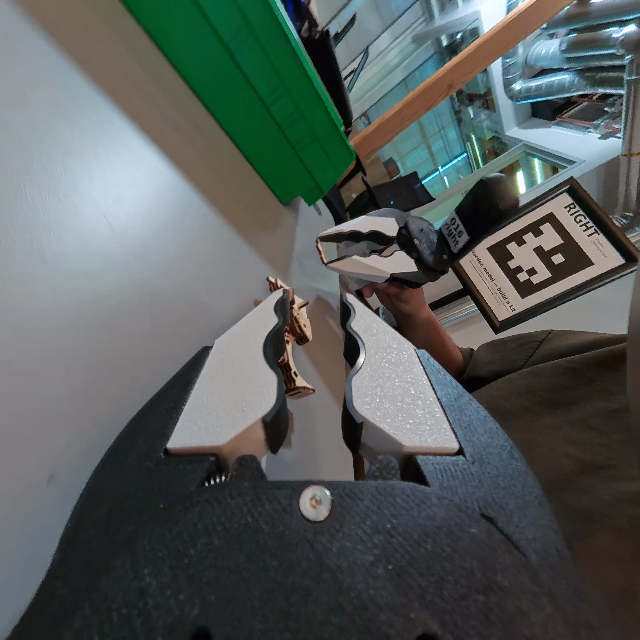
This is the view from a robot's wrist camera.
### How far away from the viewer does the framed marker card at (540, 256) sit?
24.8 inches

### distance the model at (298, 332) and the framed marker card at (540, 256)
28.0 inches

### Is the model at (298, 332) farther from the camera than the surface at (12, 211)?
yes

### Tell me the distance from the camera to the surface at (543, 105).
122.8 inches

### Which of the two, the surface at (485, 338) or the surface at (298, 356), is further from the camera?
the surface at (485, 338)

